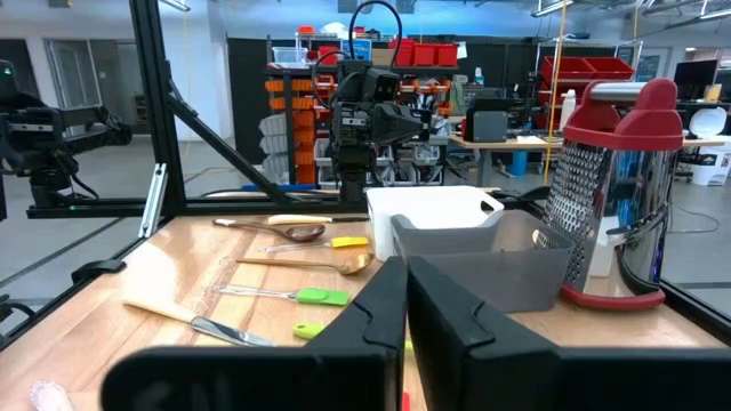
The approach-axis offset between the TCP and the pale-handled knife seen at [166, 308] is 22 cm.
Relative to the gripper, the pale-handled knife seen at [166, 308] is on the left.
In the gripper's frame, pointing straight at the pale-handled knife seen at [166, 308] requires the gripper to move down.
